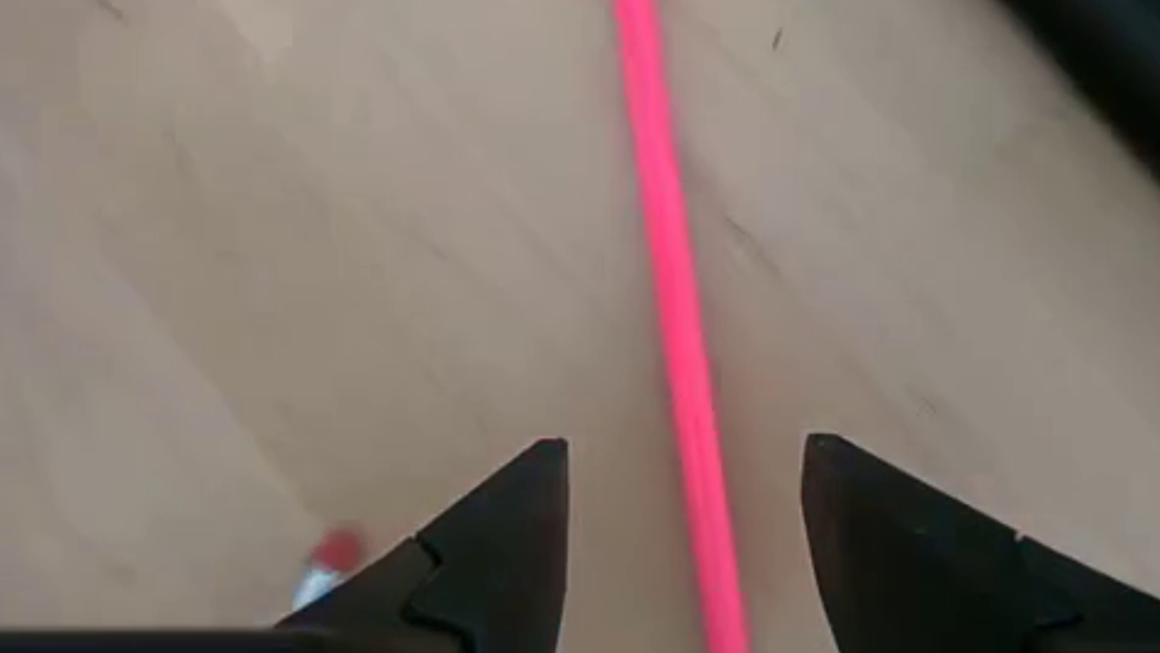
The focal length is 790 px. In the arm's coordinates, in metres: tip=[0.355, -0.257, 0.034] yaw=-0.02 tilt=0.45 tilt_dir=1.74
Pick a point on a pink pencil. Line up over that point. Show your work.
Pink pencil: at (666, 293)
Going straight down, the gripper lands at: (681, 449)
Gap right in the picture ~ -0.003 m
Gap up in the picture ~ 0.028 m
Picture right, in the arm's axes = (cos(yaw), sin(yaw)) = (cos(-0.02), sin(-0.02)) = (1.000, -0.020)
Picture up, in the arm's axes = (-sin(yaw), cos(yaw)) = (0.020, 1.000)
Move = gap right * picture right + gap up * picture up = -0.003 * (1.000, -0.020) + 0.028 * (0.020, 1.000) = (-0.002, 0.028) m
Target = tip + move = (0.355, -0.257) + (-0.002, 0.028) = (0.353, -0.229) m
Length of the move = sqrt((-0.002)**2 + 0.028**2) = 0.028 m
Lined up before moving (within 0.02 m)? 0.028 >= 0.02, so no
